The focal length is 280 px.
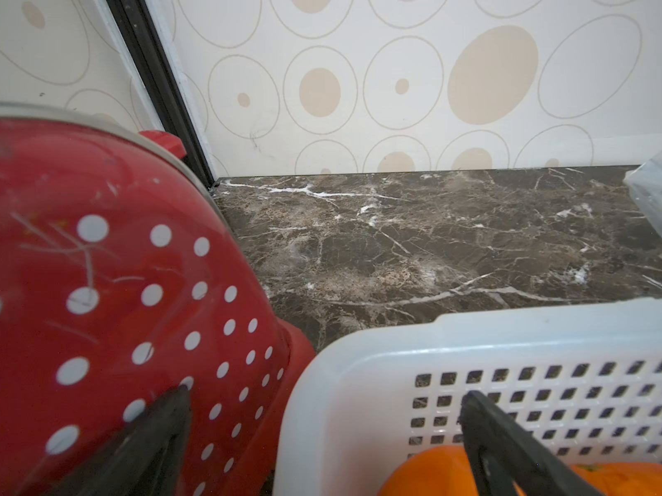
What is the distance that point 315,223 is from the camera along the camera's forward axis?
34.1cm

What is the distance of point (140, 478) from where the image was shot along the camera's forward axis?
75 millimetres

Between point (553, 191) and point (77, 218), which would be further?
point (553, 191)

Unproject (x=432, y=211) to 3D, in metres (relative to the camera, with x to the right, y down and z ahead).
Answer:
(0.121, -0.041, 0.338)

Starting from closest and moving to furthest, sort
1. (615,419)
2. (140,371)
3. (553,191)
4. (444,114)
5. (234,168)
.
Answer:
(140,371) < (615,419) < (553,191) < (444,114) < (234,168)

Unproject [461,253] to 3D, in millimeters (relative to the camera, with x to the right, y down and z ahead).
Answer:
(133, 6, 288)

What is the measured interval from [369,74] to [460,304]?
0.296 m

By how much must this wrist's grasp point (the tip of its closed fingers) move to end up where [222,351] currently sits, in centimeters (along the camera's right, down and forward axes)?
(-3.9, -1.2, 1.1)

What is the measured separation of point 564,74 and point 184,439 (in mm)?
510

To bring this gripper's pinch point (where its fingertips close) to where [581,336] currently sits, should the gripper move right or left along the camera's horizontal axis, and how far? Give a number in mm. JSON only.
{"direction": "right", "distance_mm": 101}

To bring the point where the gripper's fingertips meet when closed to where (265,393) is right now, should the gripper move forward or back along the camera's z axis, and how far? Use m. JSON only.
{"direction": "forward", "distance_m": 0.049}

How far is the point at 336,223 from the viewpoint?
338 millimetres

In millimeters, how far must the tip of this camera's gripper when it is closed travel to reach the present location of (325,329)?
144

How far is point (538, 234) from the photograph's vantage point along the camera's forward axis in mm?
298

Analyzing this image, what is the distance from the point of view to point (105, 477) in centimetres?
6.0

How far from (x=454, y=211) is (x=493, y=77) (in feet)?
0.584

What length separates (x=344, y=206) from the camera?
0.362 metres

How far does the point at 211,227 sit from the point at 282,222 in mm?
257

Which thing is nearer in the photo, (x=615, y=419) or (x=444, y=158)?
(x=615, y=419)

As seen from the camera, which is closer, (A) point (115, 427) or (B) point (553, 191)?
(A) point (115, 427)

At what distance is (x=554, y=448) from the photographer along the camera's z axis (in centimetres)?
14.6

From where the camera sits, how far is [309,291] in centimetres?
26.8

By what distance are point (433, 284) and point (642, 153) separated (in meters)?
0.402

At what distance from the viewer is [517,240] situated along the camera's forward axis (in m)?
0.294

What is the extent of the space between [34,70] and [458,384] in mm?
399

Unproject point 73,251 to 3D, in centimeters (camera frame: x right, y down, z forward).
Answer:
(-5.8, 0.1, 6.1)

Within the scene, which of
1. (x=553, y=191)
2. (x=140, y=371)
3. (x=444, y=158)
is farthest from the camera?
(x=444, y=158)
